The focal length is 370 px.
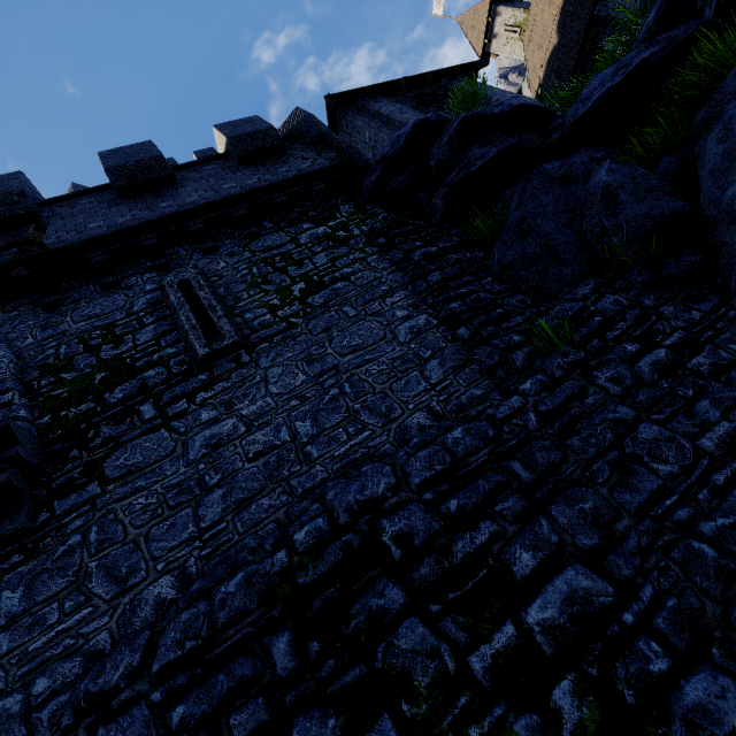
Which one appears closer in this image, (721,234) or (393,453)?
(393,453)

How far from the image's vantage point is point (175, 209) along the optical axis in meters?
8.28

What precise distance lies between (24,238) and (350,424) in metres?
6.28

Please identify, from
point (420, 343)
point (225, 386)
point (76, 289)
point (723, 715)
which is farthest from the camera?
point (76, 289)

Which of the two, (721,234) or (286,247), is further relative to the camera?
(286,247)

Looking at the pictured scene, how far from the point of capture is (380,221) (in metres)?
8.43

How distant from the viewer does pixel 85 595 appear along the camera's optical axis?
12.7ft

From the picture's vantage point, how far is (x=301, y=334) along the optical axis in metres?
6.21

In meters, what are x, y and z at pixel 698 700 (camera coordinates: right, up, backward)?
(2.35, -2.36, -2.61)

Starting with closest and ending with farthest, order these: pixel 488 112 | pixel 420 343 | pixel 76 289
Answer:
pixel 420 343 → pixel 76 289 → pixel 488 112

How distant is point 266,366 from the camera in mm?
5785

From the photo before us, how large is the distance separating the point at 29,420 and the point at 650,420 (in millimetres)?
8227

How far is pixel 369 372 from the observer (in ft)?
18.5

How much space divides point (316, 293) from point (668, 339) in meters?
5.50

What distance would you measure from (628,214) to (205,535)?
766 cm

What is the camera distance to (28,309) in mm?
6859

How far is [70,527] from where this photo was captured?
432 cm

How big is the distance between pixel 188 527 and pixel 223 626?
1292 mm

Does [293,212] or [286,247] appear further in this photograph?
[293,212]

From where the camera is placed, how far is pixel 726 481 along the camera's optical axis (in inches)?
149

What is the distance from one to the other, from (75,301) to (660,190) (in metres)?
10.6

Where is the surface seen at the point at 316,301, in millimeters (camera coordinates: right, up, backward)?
(-935, 1208, -6723)

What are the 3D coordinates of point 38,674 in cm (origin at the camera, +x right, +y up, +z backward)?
(-310, -289, -347)
